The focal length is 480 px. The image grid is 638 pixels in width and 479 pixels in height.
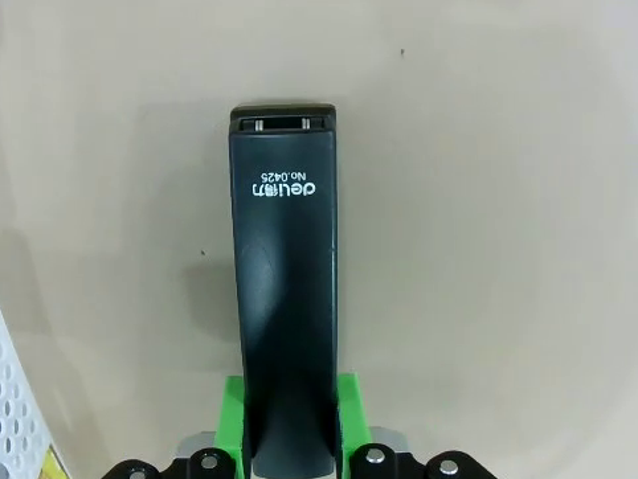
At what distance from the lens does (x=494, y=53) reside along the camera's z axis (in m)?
0.146

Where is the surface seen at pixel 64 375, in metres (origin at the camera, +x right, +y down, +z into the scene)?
(-0.118, 0.062, 0.195)

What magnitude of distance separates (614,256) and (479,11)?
0.117 m

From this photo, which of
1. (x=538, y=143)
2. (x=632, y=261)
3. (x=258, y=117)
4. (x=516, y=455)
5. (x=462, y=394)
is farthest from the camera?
(x=516, y=455)

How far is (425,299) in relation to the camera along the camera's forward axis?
0.186 metres

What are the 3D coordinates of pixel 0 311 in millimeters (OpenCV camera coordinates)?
(-138, 30, 176)

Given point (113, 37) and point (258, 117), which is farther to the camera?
point (113, 37)

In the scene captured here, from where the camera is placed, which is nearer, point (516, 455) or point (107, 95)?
point (107, 95)

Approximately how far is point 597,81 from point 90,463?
30.0 cm

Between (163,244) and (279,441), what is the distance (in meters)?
0.083

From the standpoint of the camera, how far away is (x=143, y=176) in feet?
0.522

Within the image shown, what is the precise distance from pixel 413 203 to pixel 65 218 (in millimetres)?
128

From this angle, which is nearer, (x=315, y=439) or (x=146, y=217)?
(x=315, y=439)

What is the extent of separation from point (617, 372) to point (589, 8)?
176mm

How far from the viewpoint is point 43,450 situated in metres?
0.196

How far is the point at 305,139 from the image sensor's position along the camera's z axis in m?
0.113

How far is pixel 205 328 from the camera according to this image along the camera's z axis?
187 mm

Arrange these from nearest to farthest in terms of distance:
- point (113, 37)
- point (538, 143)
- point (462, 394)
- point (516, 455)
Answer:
point (113, 37), point (538, 143), point (462, 394), point (516, 455)

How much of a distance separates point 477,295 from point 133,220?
0.445ft

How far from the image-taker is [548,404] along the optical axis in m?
0.216

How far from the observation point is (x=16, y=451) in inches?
6.64

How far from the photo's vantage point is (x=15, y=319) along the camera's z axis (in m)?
0.181

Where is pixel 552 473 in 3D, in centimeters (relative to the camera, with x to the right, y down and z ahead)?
(14.4, 13.8, 24.3)
